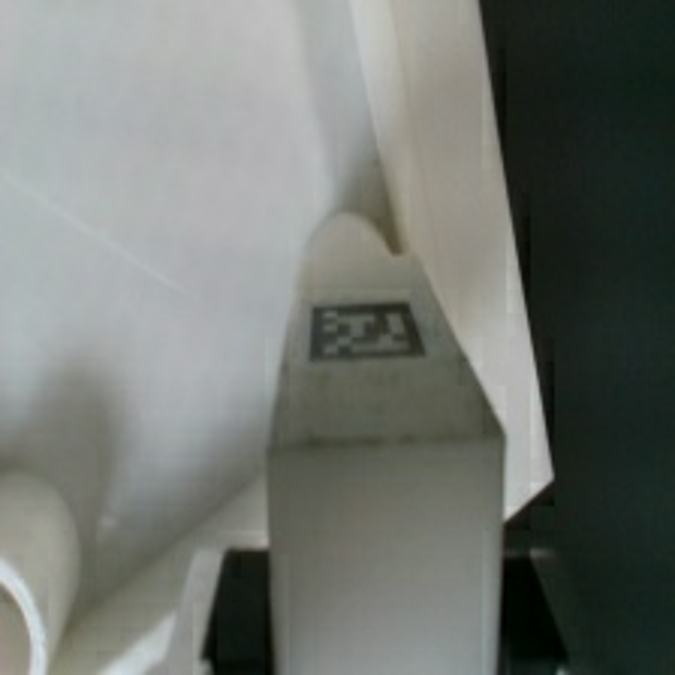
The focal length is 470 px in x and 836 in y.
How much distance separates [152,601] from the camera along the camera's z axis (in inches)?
5.86

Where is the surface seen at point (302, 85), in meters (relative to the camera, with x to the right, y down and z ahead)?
(-0.012, -0.042, 0.143)

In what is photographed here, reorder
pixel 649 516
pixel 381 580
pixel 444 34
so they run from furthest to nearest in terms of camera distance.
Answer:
pixel 649 516, pixel 444 34, pixel 381 580

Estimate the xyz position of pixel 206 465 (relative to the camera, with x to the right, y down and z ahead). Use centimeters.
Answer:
(-4.6, 2.5, 15.9)

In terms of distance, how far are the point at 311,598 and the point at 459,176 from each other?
0.08 m

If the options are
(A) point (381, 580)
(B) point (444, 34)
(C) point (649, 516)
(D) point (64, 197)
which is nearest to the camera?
(A) point (381, 580)

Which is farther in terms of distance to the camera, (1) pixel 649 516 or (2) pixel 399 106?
(1) pixel 649 516

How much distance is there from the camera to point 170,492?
0.16 meters

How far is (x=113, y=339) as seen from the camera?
150 millimetres

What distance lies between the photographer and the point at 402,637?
66mm

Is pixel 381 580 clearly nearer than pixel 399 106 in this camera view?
Yes

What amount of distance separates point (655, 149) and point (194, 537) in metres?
0.17

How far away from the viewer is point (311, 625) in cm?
6.6

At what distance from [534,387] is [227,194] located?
9.7 centimetres

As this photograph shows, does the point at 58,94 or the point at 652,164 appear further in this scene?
the point at 652,164

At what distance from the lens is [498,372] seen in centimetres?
13.7

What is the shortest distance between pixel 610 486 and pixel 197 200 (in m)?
0.16

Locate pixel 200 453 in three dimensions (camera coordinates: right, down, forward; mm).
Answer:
(-47, 23, 159)

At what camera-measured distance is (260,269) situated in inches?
5.92

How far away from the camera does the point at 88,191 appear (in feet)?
0.46

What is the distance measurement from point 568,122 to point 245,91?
0.10 metres

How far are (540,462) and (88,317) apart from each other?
14.0 centimetres

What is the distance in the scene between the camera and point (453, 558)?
64 mm
